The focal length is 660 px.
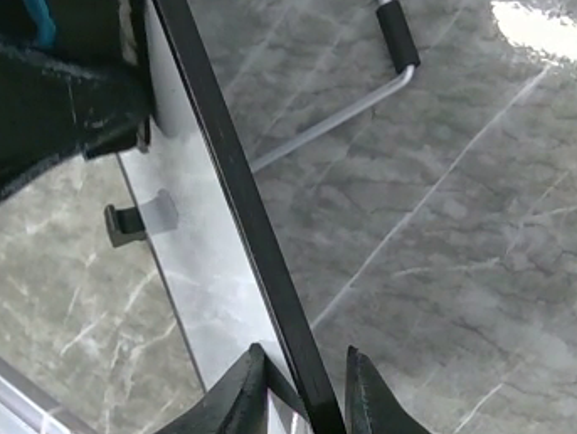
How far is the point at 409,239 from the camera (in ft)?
0.899

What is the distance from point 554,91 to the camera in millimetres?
241

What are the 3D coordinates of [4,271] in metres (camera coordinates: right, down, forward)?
(-0.177, 0.035, 0.421)

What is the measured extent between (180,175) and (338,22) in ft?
0.504

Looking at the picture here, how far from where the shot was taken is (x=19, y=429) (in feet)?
1.388

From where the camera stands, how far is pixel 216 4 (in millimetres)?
320

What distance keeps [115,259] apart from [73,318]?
5.3 cm

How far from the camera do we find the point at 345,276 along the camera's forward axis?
0.291m

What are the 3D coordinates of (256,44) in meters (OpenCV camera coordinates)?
(-0.014, -0.077, 0.309)

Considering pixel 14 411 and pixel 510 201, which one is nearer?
pixel 510 201

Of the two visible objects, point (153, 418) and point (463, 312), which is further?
point (153, 418)

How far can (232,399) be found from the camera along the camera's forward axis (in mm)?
109

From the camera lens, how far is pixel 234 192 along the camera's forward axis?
0.123 meters

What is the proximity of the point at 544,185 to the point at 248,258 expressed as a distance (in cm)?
16.0

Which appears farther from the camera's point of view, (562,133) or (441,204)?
(441,204)

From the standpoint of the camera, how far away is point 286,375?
122 millimetres

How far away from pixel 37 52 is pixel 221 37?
180 millimetres
